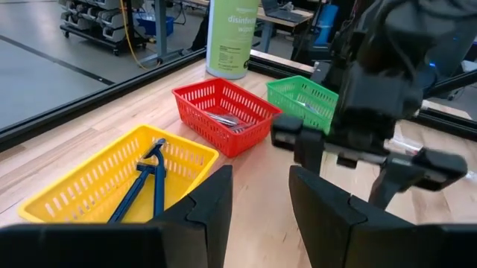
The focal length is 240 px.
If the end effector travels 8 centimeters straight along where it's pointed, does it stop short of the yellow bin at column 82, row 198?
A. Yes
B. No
A. Yes
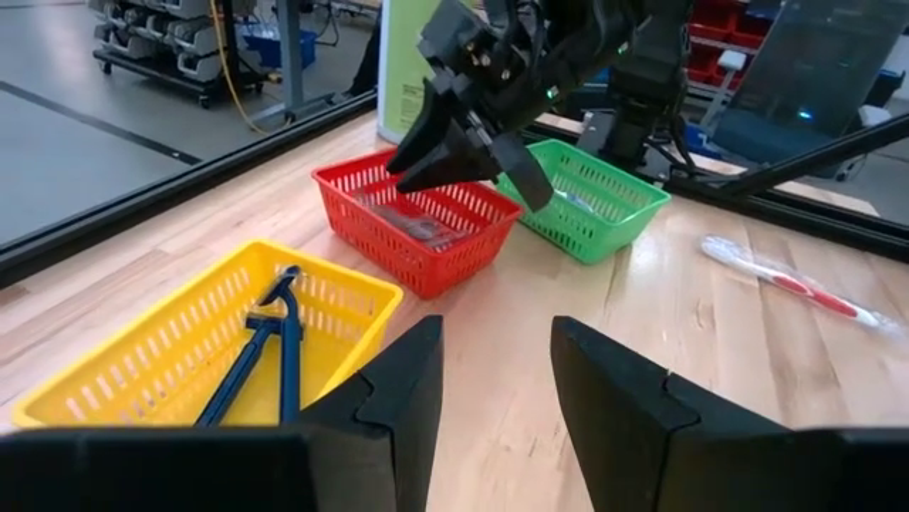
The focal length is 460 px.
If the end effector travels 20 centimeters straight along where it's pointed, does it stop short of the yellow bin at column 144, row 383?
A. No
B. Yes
A. No
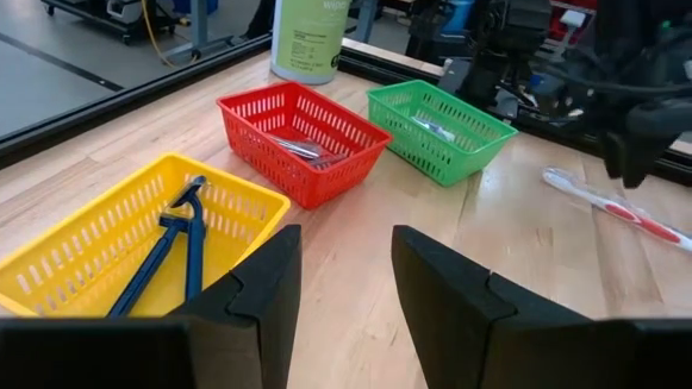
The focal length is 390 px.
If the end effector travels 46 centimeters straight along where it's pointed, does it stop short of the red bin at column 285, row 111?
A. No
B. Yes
A. No
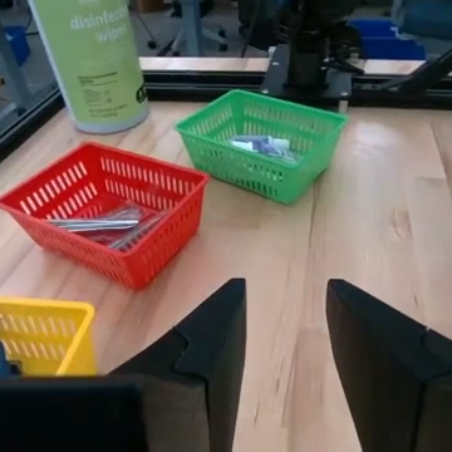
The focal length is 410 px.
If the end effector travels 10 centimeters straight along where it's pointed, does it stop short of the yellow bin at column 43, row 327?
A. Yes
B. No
A. Yes
